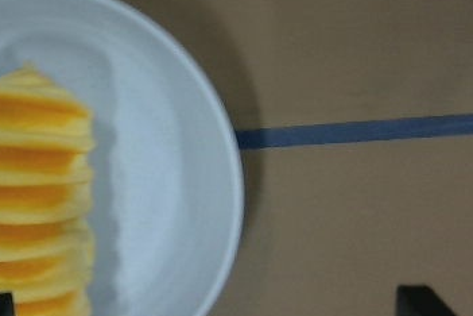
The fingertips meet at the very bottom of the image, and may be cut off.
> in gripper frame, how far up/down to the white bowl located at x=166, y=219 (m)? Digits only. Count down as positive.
0.030
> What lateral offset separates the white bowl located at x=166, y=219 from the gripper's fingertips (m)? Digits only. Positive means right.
-0.007
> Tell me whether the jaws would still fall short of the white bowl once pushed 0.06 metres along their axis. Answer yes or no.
Yes.
